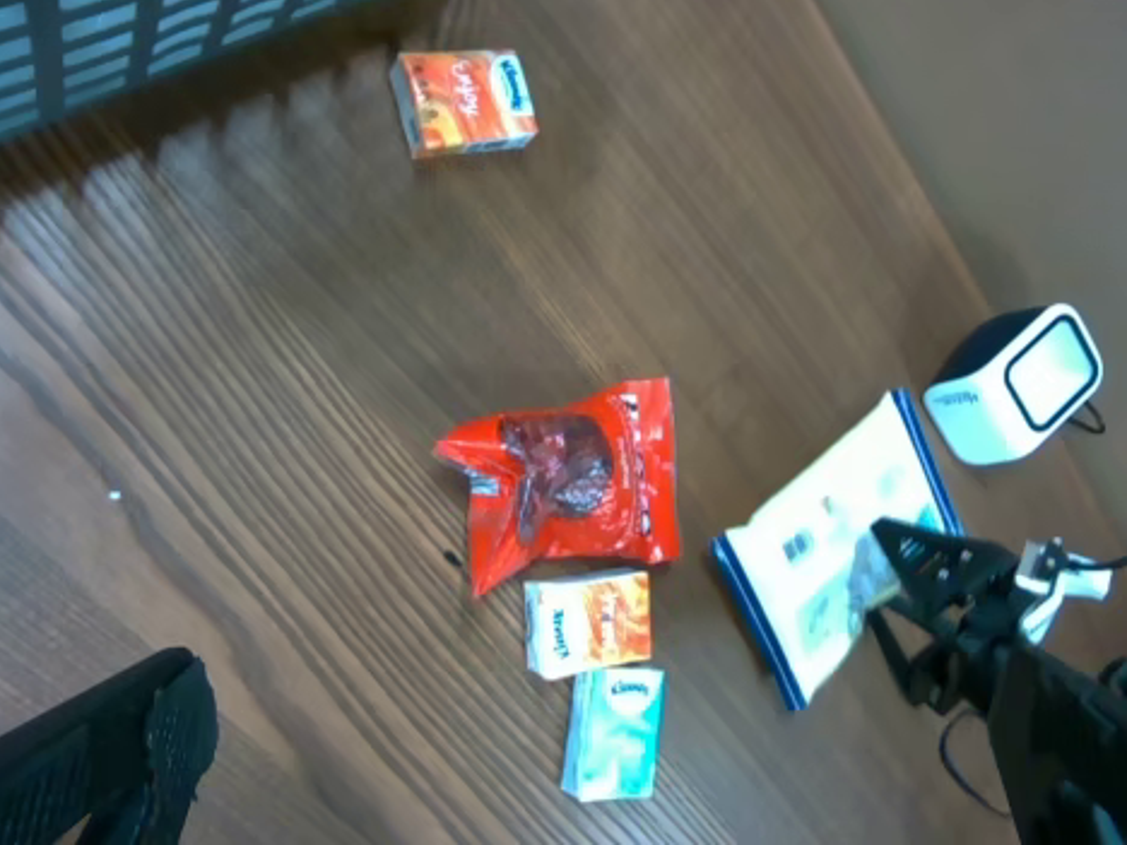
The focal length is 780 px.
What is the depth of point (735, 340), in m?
0.558
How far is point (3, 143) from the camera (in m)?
0.343
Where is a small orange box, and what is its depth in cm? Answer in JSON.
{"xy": [461, 90], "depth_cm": 43.6}
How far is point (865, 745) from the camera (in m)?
0.585
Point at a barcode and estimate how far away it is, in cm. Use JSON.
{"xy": [803, 542], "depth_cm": 55.1}
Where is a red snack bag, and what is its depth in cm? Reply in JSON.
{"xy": [571, 468], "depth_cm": 42.6}
